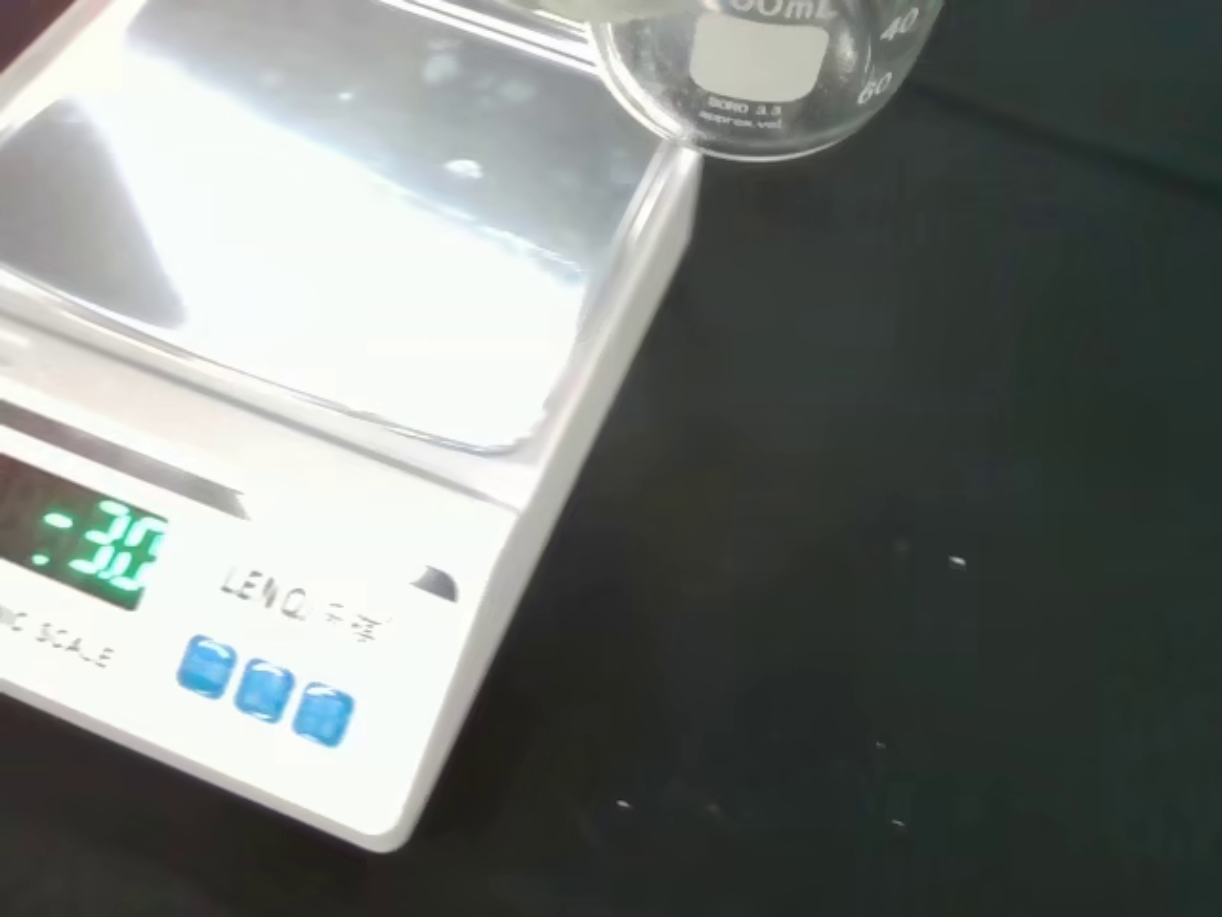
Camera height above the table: 33.1 cm
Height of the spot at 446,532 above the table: 5.8 cm
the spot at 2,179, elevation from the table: 7.3 cm
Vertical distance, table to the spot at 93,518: 4.6 cm
